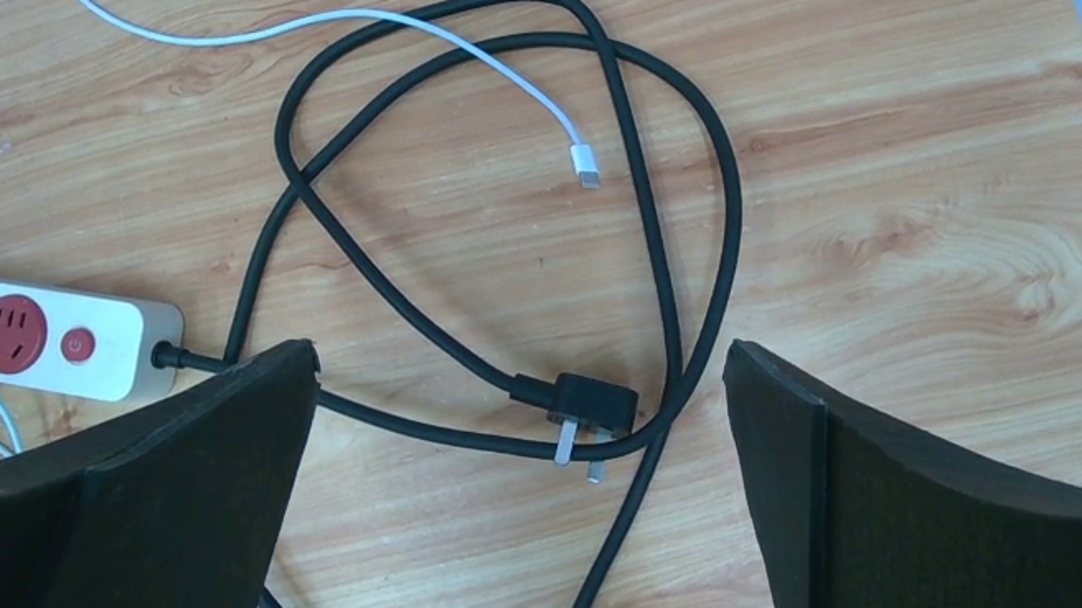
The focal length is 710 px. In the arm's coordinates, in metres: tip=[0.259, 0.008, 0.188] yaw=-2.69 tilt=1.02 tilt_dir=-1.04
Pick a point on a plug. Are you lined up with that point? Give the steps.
Plug: pixel (589, 402)
Spot straight below the gripper: (585, 368)
Error right in the image ≈ 0.004 m
Error up in the image ≈ -0.014 m
Image right, in the arm's axes = (cos(yaw), sin(yaw)) = (cos(-2.69), sin(-2.69)) = (-0.900, -0.436)
Image up, in the arm's axes = (-sin(yaw), cos(yaw)) = (0.436, -0.900)
Move = error right × image right + error up × image up = 0.004 × (-0.900, -0.436) + (-0.014) × (0.436, -0.900) = (-0.010, 0.011) m
New position = tip + move = (0.259, 0.008) + (-0.010, 0.011) = (0.249, 0.019) m
Distance to move = √((-0.010)² + 0.011²) = 0.015 m
Lined up (within 0.02 m)? 0.015 < 0.02, so yes
